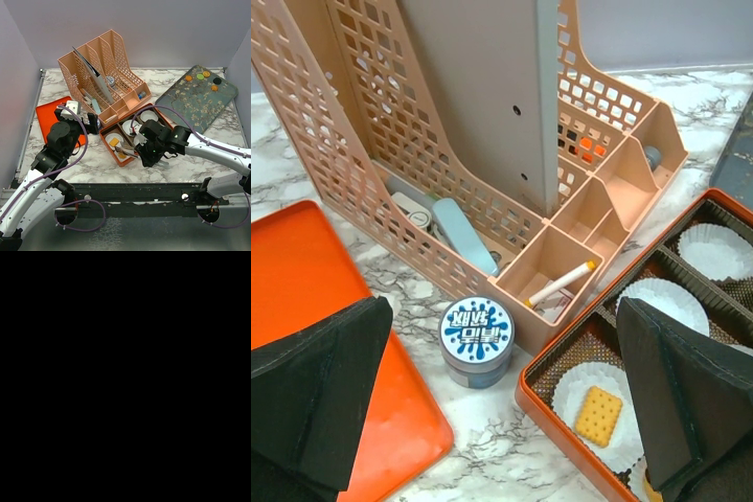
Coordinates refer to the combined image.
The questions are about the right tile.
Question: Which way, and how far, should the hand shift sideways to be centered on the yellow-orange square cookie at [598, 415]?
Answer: right 0.077 m

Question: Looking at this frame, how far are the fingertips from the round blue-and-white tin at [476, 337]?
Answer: 0.197 m

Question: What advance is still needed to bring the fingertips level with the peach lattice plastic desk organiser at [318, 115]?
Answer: 0.214 m

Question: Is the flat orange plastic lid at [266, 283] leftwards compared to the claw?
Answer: yes

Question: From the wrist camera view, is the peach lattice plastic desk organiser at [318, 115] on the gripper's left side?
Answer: yes

